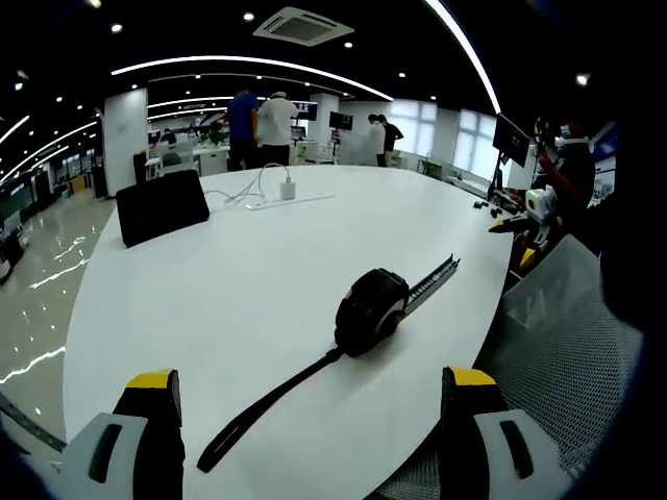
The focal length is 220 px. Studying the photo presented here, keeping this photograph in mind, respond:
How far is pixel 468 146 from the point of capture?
362.7 cm

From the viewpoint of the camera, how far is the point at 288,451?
136 millimetres

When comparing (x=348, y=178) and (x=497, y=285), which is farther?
(x=348, y=178)

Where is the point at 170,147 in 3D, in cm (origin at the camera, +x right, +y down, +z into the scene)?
(-187.0, -142.6, 200.8)

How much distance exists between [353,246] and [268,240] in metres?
0.171

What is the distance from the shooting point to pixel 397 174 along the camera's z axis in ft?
4.591

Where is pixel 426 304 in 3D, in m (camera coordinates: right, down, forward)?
(0.161, 0.065, 0.309)

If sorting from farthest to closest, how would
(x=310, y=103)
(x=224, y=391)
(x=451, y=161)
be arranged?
(x=451, y=161)
(x=310, y=103)
(x=224, y=391)

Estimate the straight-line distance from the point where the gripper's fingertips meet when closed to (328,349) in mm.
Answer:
126

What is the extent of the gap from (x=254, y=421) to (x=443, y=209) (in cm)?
91.9

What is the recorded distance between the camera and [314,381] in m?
0.200

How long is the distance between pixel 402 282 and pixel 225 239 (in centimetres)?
35.1

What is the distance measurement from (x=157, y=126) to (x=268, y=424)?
22.679ft

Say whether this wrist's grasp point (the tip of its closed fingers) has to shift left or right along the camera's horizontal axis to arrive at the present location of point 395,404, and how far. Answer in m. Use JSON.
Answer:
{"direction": "right", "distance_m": 0.070}

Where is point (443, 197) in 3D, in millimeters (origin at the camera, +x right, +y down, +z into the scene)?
(644, -344, 1011)

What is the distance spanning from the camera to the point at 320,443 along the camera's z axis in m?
0.146

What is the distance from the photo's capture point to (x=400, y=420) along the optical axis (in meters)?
0.165

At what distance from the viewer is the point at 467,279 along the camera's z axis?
14.88 inches

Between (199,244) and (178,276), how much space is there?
106 millimetres

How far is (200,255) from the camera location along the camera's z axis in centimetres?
36.0

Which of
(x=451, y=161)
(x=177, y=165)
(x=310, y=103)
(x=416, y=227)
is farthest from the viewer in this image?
(x=451, y=161)

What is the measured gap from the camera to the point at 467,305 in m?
0.310

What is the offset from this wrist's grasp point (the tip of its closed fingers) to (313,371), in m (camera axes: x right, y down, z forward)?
(-0.012, 0.054, 0.095)

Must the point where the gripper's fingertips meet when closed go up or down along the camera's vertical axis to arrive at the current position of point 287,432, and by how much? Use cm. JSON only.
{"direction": "down", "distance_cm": 9.1}

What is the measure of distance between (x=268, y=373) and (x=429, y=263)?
0.367 meters

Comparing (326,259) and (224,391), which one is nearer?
(224,391)

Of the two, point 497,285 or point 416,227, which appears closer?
point 497,285
